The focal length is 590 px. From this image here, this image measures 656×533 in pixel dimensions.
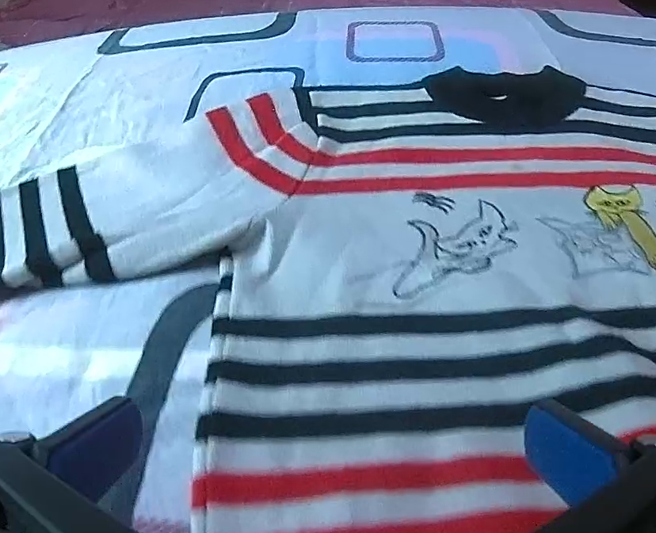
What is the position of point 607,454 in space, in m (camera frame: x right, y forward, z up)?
(0.051, 0.095, -0.034)

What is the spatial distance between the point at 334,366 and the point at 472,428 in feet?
0.26

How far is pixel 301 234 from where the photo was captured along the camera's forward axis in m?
0.38

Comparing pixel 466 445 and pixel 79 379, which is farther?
pixel 79 379

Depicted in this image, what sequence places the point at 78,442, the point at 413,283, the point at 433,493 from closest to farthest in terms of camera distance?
the point at 78,442, the point at 433,493, the point at 413,283

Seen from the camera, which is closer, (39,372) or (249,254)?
(39,372)

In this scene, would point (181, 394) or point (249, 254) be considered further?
point (249, 254)

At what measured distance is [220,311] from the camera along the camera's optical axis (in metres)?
0.34

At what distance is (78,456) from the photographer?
10.4cm

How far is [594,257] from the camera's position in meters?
0.35

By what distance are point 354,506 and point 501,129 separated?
333mm

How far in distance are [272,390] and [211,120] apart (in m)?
0.27

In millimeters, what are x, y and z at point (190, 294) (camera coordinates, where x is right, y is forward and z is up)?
(-85, 359, -17)

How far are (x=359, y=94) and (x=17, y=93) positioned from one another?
391 mm

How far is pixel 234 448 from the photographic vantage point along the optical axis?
0.903 feet

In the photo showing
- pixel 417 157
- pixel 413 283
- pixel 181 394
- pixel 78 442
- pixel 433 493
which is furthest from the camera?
pixel 417 157

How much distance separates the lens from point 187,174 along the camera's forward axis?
0.44 m

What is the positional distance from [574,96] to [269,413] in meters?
0.40

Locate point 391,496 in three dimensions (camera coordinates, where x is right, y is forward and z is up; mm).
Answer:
(29, 254, -105)

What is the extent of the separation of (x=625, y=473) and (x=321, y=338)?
0.25 meters

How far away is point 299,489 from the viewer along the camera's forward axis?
0.26 m

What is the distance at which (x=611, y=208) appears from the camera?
0.39 metres

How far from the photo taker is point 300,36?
0.62 metres
